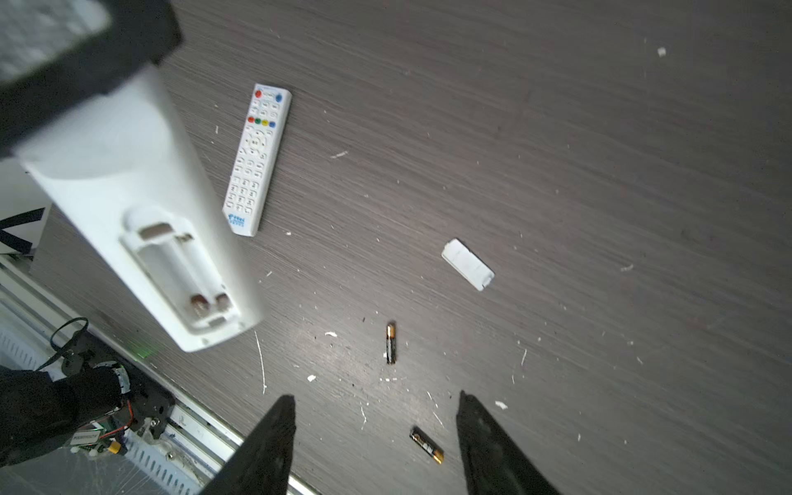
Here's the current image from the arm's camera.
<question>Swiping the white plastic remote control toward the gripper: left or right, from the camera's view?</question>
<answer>right</answer>
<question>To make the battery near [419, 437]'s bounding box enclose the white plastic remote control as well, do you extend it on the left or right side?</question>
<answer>left</answer>
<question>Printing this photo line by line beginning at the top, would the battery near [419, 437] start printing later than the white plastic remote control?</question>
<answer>yes</answer>
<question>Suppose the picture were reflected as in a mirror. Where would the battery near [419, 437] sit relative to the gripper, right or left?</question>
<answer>left</answer>
